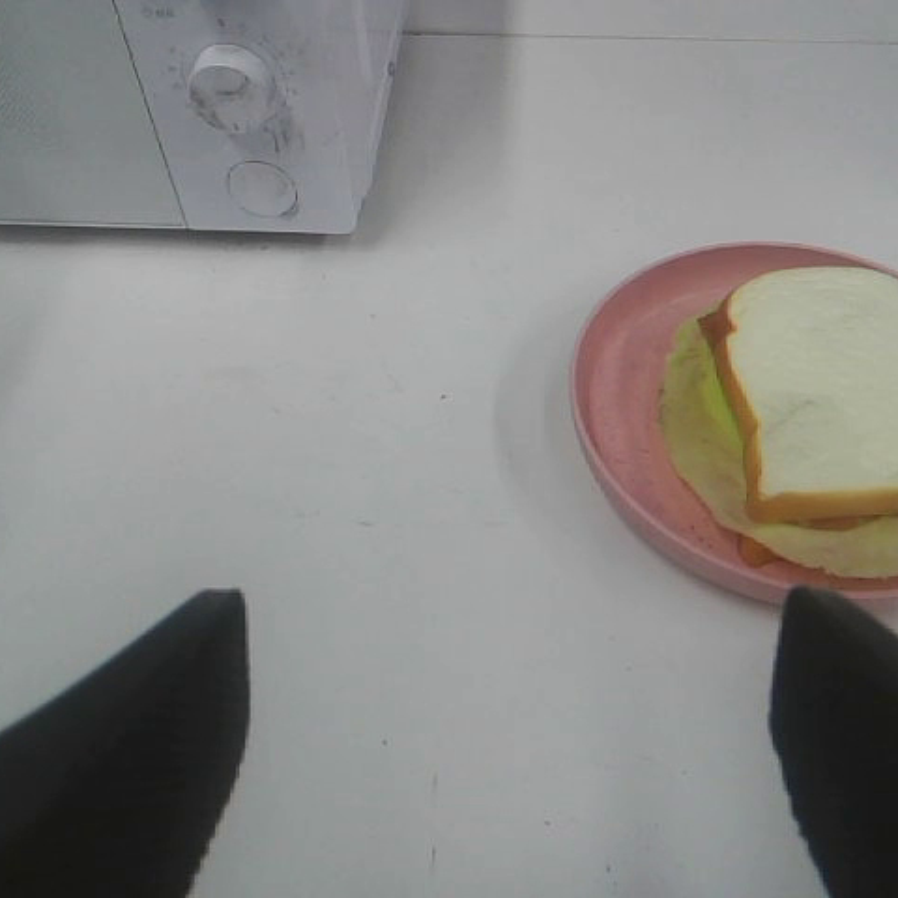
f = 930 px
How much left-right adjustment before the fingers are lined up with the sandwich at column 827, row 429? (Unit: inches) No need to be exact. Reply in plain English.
The lateral offset of the sandwich at column 827, row 429 from the gripper fingertips is 5 inches right.
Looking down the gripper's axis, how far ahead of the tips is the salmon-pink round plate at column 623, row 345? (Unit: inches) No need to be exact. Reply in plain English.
Along the tool axis, the salmon-pink round plate at column 623, row 345 sits beyond the tool tip by 14 inches.
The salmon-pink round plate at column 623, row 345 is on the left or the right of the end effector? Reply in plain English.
To bring the tool in line with the salmon-pink round plate at column 623, row 345, nudge it right.
